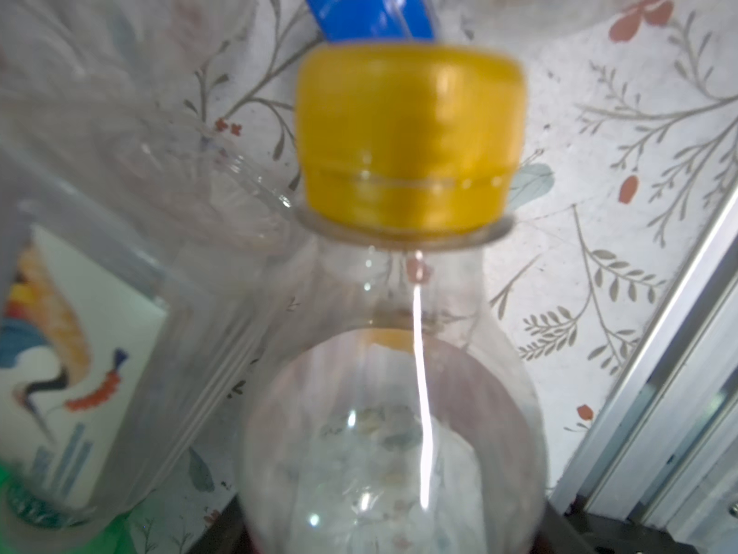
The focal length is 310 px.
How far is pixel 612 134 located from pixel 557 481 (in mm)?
145

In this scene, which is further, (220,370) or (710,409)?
(710,409)

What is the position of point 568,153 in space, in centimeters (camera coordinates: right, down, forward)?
(6.6, -3.8, 9.9)

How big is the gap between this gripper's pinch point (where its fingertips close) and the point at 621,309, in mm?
103

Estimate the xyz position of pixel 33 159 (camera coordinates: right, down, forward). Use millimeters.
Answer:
(-55, -18, 54)

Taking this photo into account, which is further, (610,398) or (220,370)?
(610,398)

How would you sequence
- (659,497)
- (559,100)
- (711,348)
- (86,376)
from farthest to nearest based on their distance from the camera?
(659,497) > (711,348) > (559,100) > (86,376)

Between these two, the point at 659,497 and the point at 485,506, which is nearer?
the point at 485,506

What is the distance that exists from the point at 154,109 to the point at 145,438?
96 mm

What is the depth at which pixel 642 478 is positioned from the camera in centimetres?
13.9

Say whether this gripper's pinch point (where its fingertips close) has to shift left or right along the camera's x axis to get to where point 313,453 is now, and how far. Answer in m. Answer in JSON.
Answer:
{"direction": "left", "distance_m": 0.018}

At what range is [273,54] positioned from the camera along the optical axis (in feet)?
0.33

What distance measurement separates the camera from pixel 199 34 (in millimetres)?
101

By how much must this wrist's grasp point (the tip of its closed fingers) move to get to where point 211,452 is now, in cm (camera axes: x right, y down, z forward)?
(-8.3, 3.1, 6.6)

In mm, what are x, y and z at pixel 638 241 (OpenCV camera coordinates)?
(96, -12, 105)

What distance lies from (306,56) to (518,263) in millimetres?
97

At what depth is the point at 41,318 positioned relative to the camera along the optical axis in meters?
0.06

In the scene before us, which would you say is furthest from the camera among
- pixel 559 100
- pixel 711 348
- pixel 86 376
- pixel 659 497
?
pixel 659 497

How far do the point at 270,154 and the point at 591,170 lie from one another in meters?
0.11

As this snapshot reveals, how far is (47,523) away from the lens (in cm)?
11.3

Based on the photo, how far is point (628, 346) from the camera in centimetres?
11.8

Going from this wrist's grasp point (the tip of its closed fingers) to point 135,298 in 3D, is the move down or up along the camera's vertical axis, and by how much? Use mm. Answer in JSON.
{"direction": "up", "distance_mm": 47}

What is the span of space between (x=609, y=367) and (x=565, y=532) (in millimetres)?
88

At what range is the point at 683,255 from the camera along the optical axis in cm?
10.5

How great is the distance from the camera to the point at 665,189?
0.10 meters

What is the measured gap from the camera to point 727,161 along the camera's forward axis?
0.309 ft
